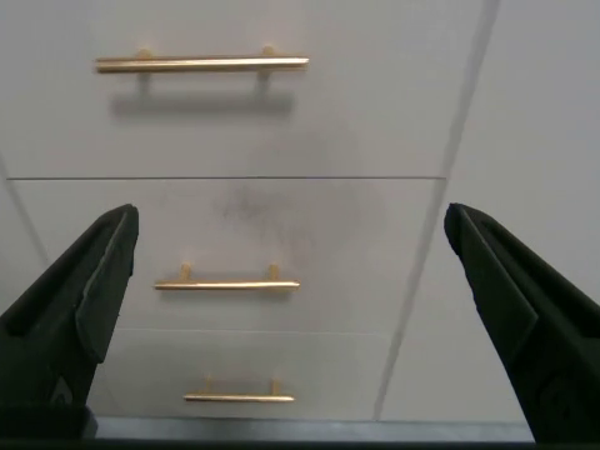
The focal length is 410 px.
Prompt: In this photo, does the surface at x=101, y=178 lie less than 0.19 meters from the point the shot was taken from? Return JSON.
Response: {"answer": false}

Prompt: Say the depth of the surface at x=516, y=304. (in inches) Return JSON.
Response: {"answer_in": 3.8}

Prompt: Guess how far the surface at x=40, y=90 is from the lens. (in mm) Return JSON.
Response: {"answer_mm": 285}

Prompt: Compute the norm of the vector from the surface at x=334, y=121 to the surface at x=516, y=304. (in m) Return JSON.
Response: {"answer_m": 0.246}

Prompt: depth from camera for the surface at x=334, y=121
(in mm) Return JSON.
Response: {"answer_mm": 320}

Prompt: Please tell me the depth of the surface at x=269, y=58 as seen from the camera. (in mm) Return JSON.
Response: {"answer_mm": 263}

